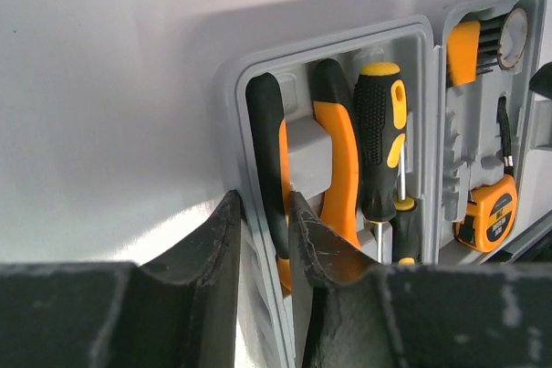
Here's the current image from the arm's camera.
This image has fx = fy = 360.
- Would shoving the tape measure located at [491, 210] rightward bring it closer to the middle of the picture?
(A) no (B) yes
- A
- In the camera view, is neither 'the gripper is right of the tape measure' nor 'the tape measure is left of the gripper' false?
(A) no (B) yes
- A
